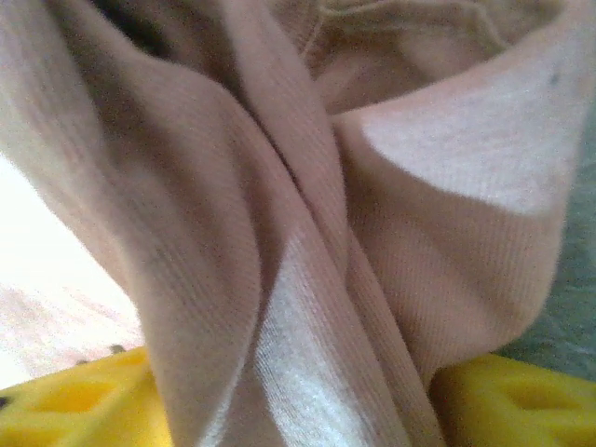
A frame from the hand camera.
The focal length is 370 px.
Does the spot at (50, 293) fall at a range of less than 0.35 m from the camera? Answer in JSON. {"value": true}
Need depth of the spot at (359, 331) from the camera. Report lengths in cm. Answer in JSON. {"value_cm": 6.1}
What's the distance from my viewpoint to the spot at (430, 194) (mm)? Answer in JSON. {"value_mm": 65}
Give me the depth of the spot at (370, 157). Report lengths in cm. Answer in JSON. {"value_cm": 6.8}
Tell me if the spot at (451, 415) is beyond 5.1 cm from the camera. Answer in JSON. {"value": true}
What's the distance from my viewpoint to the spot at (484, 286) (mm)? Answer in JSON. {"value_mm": 67}
